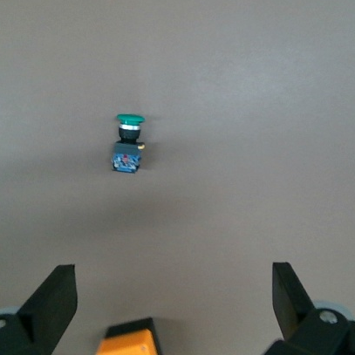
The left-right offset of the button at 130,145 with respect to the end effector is three inches left.
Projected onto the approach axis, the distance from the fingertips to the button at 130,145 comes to twelve inches.
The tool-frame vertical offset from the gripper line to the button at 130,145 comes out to one inch up.
